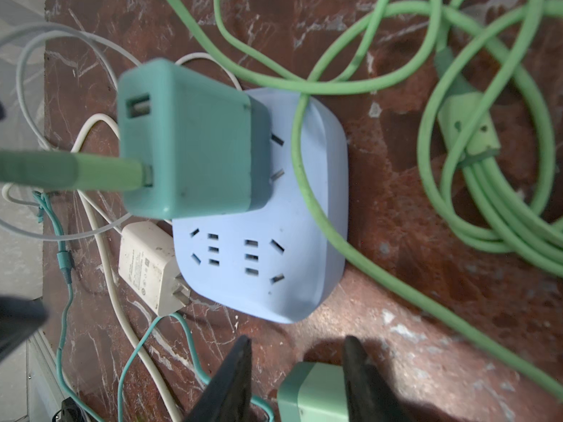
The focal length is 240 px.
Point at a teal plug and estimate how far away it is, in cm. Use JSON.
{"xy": [196, 130], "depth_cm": 7.0}
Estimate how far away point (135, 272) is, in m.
0.184
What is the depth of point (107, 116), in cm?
23.5
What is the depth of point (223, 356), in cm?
17.8
